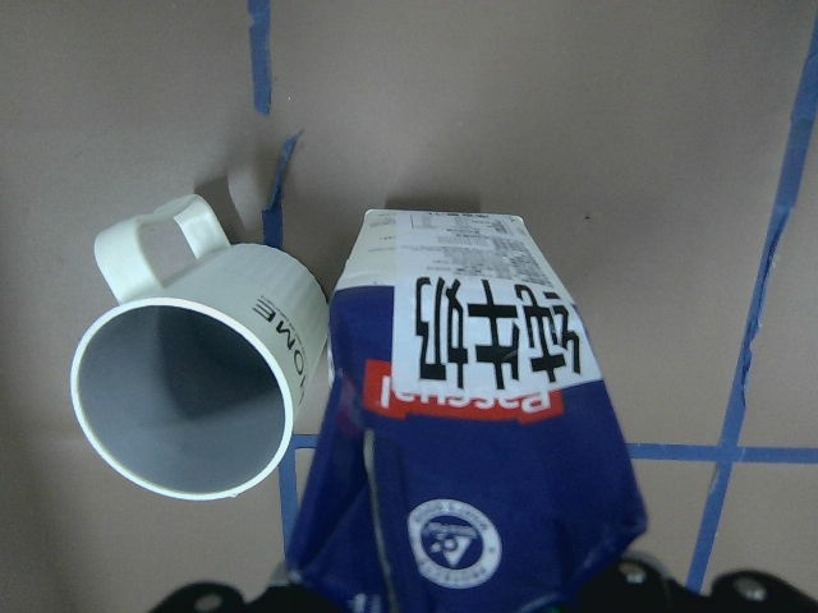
1. Teleop here, how wide is the cup so I can set the jaws? Answer in a sentence.
Width-wise, the cup comes in at 76 mm.
2. Give me the longest visible dimension of the cup. Answer in a sentence.
Along its longest axis, the cup measures 114 mm.
3. Could you estimate how far the cup is from the camera? Answer in a sentence.
From the viewpoint of this photo, the cup is 285 mm away.
